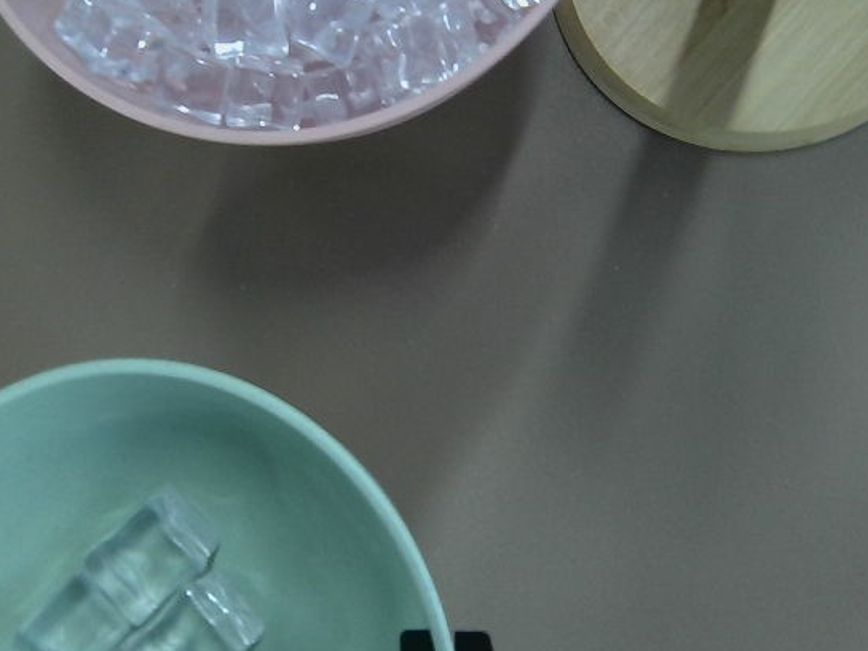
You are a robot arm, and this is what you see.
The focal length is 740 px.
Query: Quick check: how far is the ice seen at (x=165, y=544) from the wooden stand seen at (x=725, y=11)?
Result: 25.9 centimetres
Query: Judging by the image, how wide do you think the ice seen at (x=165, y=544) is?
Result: 2.1 centimetres
